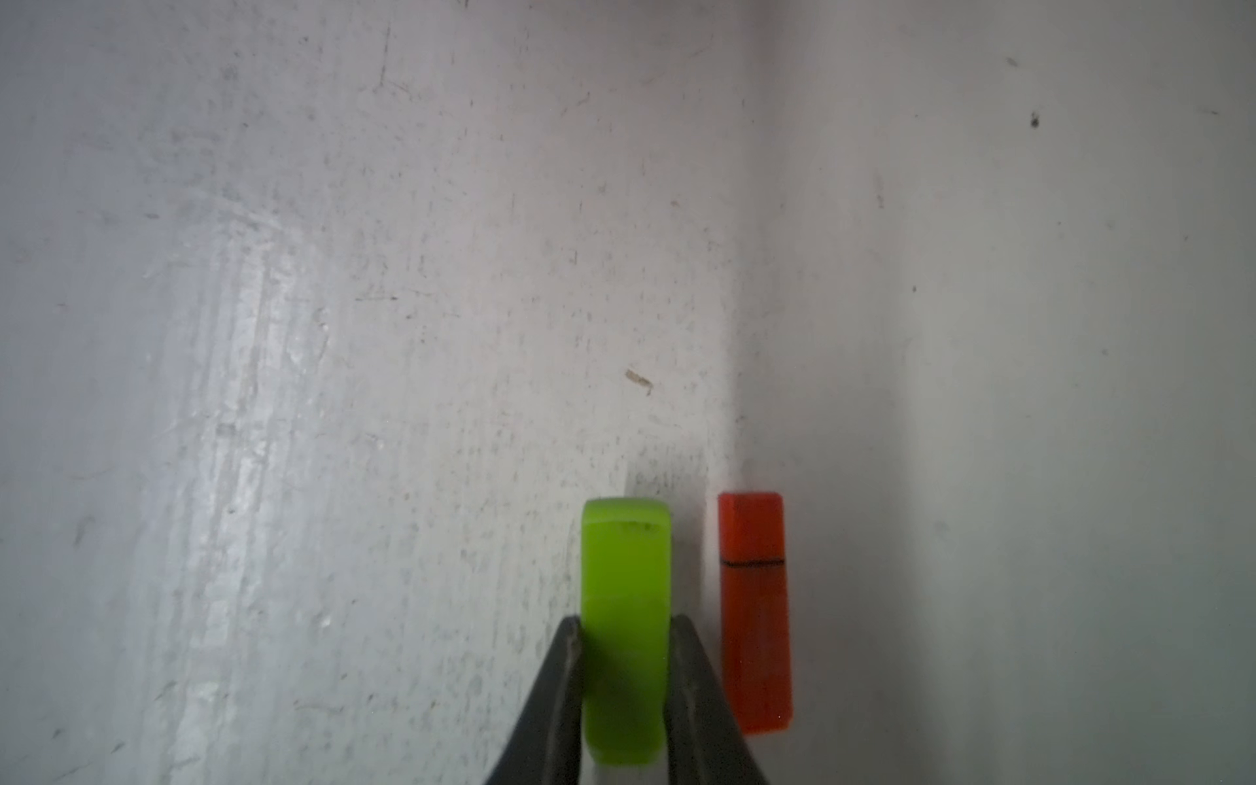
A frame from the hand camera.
Can you estimate how wide the capped orange drive @ [754, 612] actually is, in inches?

0.7 inches.

How much is the distance from the capped orange drive @ [754, 612] to the lime-green cover @ [628, 612]?
[1] 1.7 inches [2] 3.0 inches [3] 9.6 inches [4] 5.4 inches

[1] 1.7 inches

what depth is the capped orange drive @ [754, 612] at
[1] 4.5 inches [2] 2.9 inches

[1] 4.5 inches

